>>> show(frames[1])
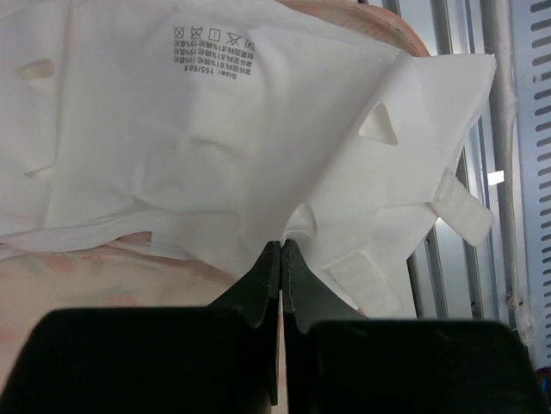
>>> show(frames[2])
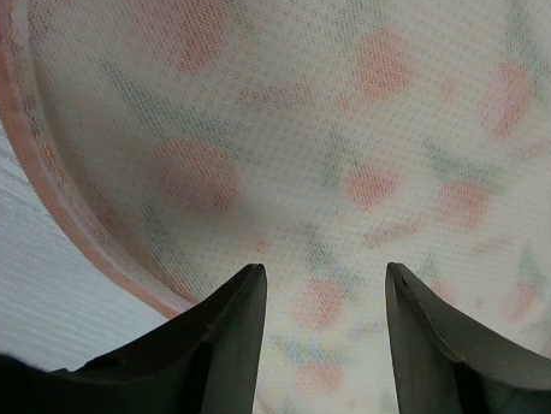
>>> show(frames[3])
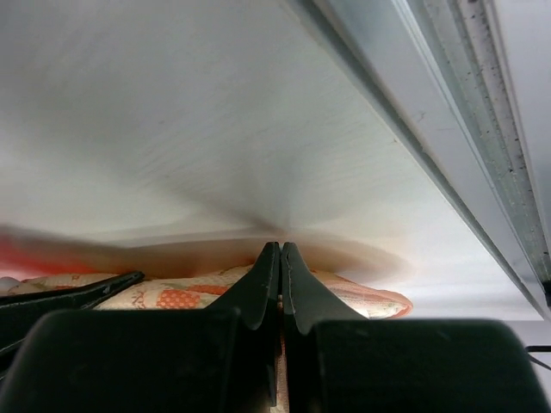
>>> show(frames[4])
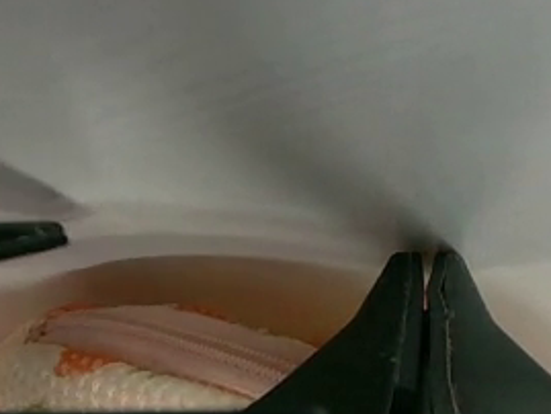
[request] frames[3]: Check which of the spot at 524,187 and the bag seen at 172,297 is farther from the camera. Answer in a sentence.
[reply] Of the spot at 524,187 and the bag seen at 172,297, the more distant from the viewpoint is the bag seen at 172,297.
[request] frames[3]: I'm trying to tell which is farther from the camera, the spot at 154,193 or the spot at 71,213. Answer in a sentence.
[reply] Between the spot at 154,193 and the spot at 71,213, the one lying at greater depth is the spot at 71,213.
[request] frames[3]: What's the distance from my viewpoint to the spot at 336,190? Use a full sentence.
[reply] The camera's distance to the spot at 336,190 comes out to 107 mm.
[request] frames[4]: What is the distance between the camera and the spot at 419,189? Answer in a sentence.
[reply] In camera coordinates, the spot at 419,189 has a depth of 124 mm.
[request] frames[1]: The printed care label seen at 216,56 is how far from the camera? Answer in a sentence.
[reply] The camera sees the printed care label seen at 216,56 at a depth of 164 mm.
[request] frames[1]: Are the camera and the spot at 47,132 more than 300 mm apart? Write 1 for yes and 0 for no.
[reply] 0
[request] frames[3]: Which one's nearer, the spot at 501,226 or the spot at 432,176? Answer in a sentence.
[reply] The spot at 501,226 and the spot at 432,176 differ in depth, and the closer of them is the spot at 432,176.
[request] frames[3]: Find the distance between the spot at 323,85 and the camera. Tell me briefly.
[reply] The spot at 323,85 sits 63 mm from the camera.
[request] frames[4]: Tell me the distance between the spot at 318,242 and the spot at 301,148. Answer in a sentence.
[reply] From the spot at 318,242 to the spot at 301,148 it is 31 mm.
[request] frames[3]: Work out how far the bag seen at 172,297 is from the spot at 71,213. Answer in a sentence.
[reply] As the crow flies, the bag seen at 172,297 to the spot at 71,213 is 58 mm.
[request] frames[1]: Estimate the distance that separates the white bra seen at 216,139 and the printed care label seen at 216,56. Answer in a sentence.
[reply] The actual distance between the white bra seen at 216,139 and the printed care label seen at 216,56 is close to 40 mm.
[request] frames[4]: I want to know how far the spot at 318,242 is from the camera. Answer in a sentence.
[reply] From where the picture was taken, the spot at 318,242 is about 149 mm away.
